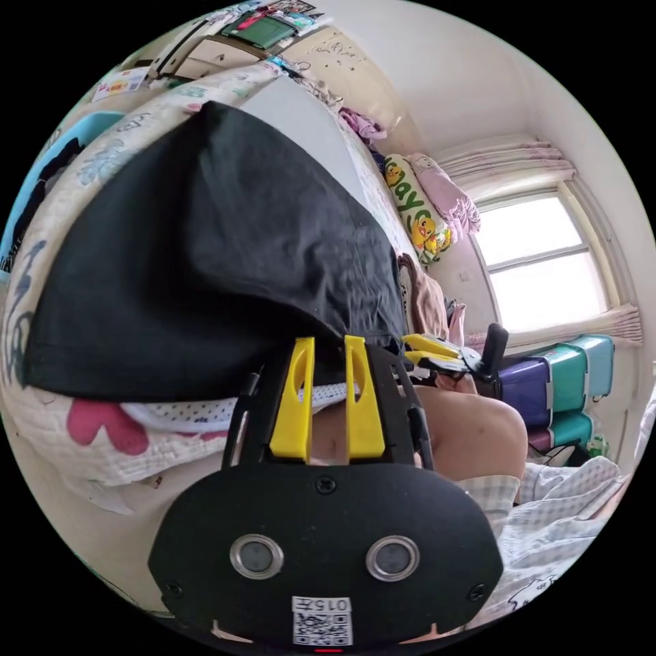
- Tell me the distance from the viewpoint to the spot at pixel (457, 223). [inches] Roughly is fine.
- 54 inches
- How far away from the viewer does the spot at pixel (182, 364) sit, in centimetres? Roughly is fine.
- 12 centimetres
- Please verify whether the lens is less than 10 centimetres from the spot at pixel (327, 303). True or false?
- false
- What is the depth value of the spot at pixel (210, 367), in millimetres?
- 133 millimetres
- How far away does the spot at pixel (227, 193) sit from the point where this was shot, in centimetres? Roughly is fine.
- 15 centimetres
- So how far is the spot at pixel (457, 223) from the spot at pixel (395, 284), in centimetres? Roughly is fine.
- 151 centimetres
